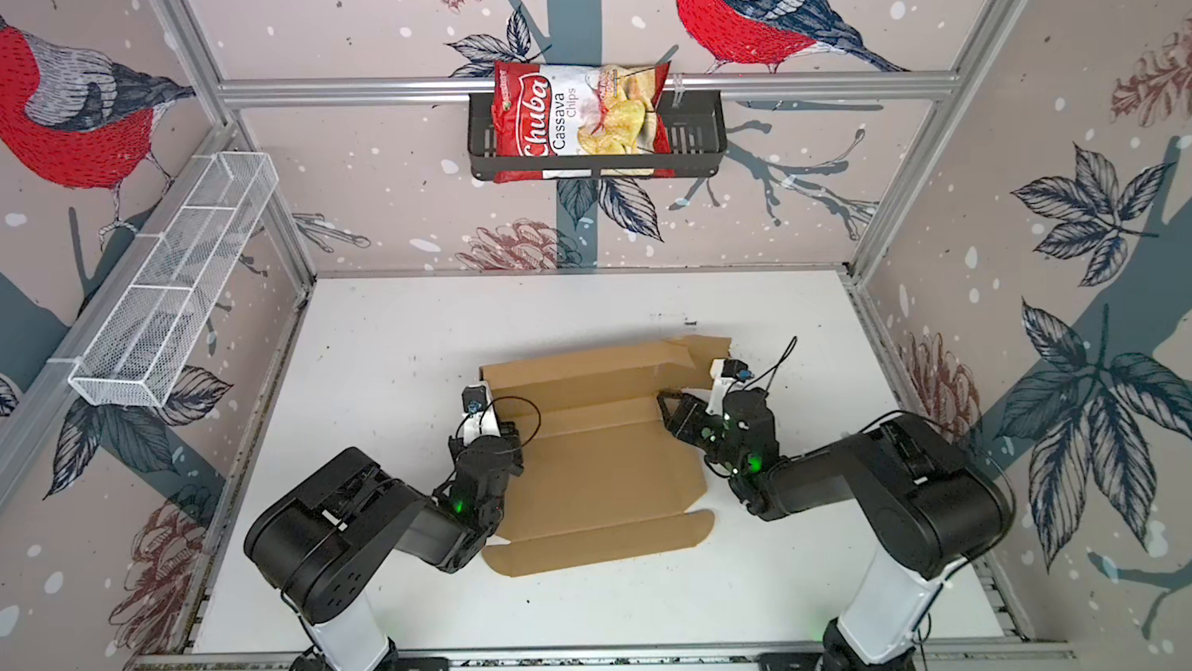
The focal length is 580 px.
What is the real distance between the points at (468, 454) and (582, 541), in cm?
27.7
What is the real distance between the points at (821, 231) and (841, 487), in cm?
76.7
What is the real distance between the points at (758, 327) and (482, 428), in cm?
61.9
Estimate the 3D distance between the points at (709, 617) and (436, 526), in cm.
43.6
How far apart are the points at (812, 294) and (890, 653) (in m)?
0.744
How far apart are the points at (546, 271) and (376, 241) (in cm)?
36.3
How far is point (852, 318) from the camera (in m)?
1.161
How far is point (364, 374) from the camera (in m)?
1.073
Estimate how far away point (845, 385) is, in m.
1.051
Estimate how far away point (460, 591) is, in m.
0.837
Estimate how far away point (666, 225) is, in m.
1.211
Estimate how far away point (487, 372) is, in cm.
85.8
